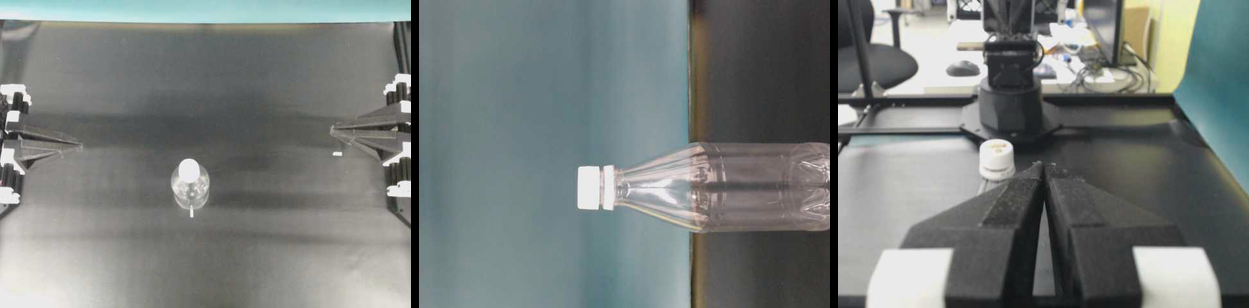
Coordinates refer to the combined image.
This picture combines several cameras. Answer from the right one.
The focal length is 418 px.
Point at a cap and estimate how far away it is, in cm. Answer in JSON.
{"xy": [996, 158], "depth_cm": 37.9}
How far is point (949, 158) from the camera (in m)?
0.750
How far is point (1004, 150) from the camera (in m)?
0.384
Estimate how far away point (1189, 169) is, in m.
0.722
